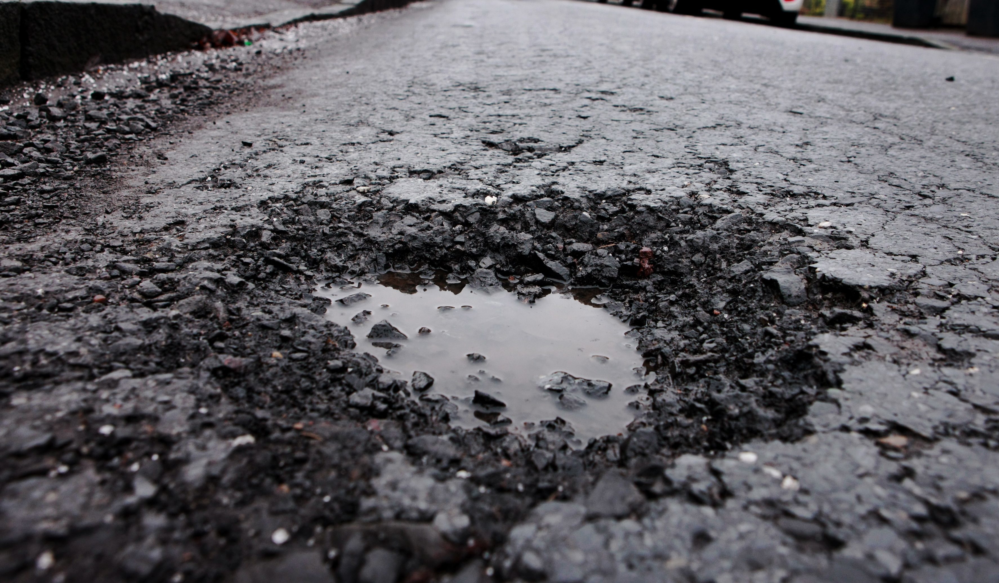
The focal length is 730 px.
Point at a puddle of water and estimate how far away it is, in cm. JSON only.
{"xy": [498, 350], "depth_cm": 59.1}
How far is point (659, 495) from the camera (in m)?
0.405
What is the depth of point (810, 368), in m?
0.503
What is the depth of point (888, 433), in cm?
43.7
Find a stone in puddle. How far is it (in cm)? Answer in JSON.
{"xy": [574, 385], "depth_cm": 55.0}
